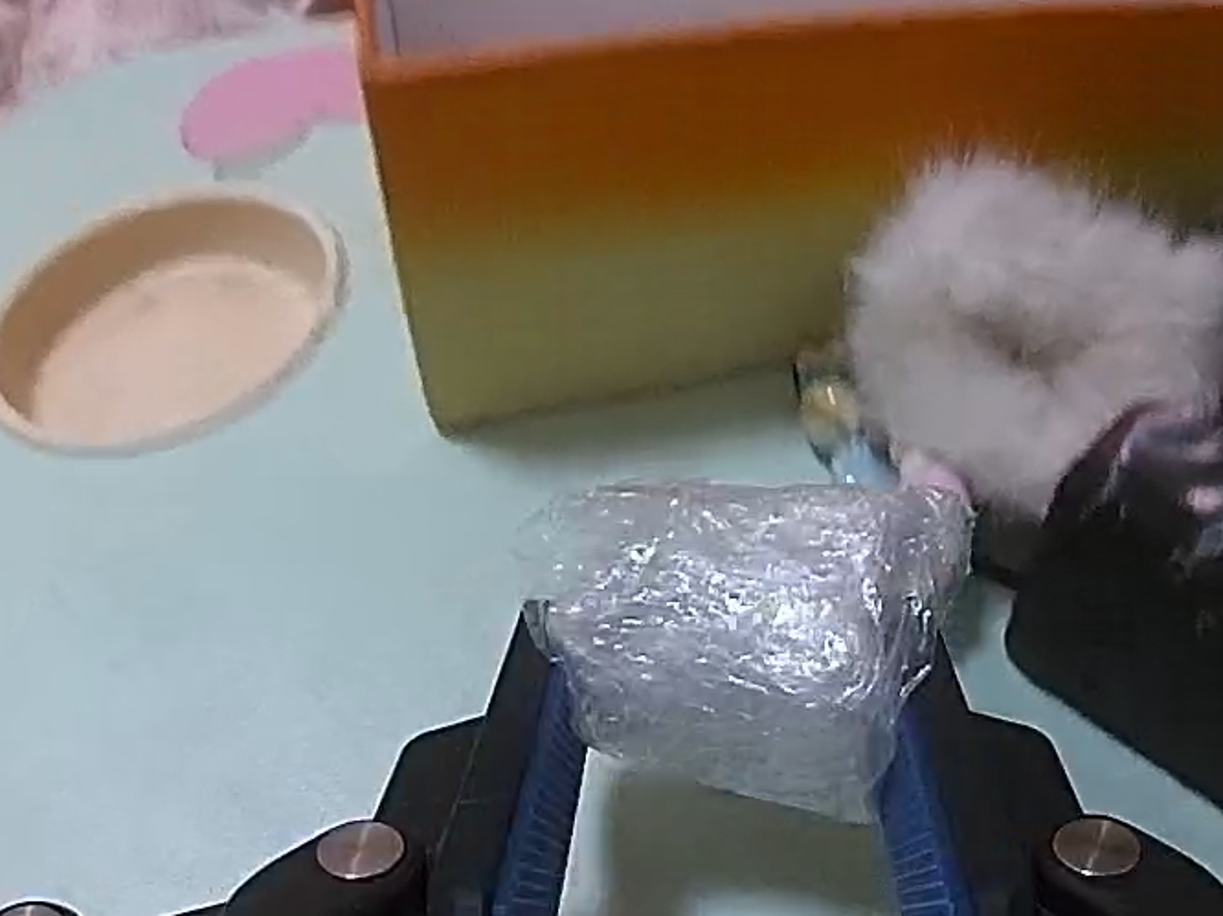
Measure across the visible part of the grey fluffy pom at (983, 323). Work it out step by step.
True size ~ 5.5 cm
Endpoints: (851, 269), (1218, 419)
Apparent size = sqrt((1218 - 851)**2 + (419 - 269)**2) = 396 px
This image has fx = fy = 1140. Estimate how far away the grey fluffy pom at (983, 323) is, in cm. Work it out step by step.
Depth = focal length * true size / apparent size = 1140 * 5.5 / 396 = 15.8 cm
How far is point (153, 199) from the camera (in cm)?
23.4
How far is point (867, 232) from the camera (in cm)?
18.3
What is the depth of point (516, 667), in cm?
10.7
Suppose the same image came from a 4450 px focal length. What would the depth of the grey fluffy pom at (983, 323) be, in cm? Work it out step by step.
Depth = focal length * true size / apparent size = 4450 * 5.5 / 396 = 61.8 cm
